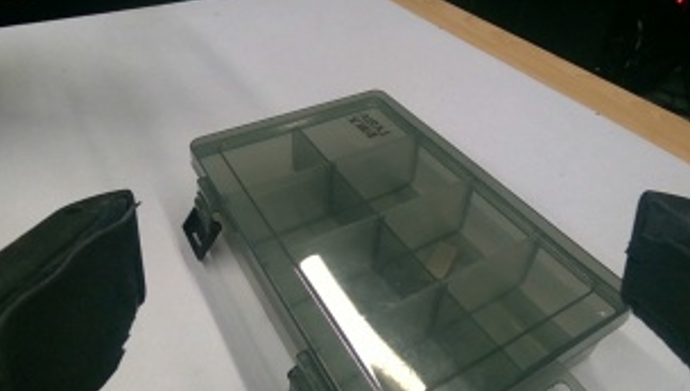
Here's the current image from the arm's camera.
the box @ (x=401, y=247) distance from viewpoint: 9.2 inches
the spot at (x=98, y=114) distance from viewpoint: 14.8 inches
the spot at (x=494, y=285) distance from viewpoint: 9.7 inches
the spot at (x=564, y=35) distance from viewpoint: 60.2 inches
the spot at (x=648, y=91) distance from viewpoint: 69.7 inches
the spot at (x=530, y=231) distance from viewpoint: 9.8 inches
